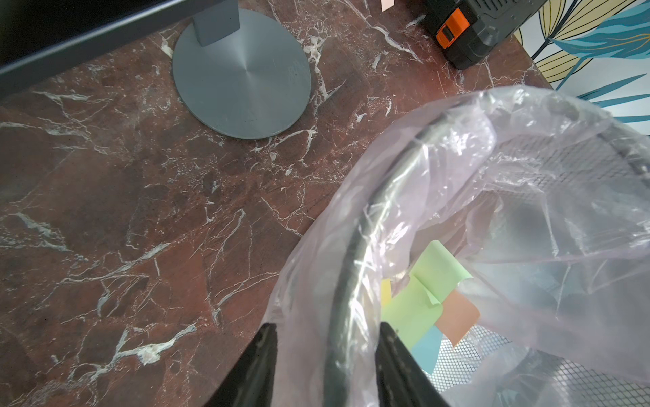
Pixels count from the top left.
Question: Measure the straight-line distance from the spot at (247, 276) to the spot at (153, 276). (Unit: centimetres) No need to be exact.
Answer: Straight line: 11 cm.

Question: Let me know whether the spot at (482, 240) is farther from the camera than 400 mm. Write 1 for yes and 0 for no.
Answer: 0

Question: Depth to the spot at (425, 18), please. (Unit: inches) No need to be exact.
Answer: The depth is 18 in.

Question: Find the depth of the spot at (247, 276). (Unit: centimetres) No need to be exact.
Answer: Approximately 31 cm.

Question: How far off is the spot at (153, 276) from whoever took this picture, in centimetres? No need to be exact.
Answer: Its depth is about 29 cm.

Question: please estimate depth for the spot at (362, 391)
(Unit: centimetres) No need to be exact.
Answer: 7 cm, roughly.

